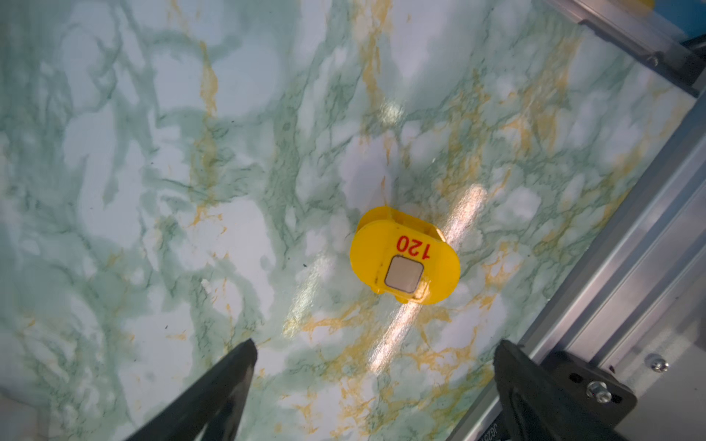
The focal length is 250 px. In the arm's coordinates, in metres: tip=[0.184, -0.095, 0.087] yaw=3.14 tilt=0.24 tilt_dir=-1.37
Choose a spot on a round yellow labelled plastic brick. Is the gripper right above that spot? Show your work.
Round yellow labelled plastic brick: at (403, 258)
Spot straight below the gripper: (372, 289)
Error right in the picture ~ 0.017 m
Error up in the picture ~ 0.018 m
Picture right, in the arm's axes = (cos(yaw), sin(yaw)) = (cos(3.14), sin(3.14)) = (-1.000, 0.002)
Picture up, in the arm's axes = (-sin(yaw), cos(yaw)) = (-0.002, -1.000)
Move = error right * picture right + error up * picture up = 0.017 * (-1.000, 0.002) + 0.018 * (-0.002, -1.000) = (-0.017, -0.018) m
Target = tip + move = (0.184, -0.095) + (-0.017, -0.018) = (0.167, -0.113) m
Distance to move = sqrt((-0.017)**2 + (-0.018)**2) = 0.025 m
Lined up (within 0.02 m)? 0.025 >= 0.02, so no
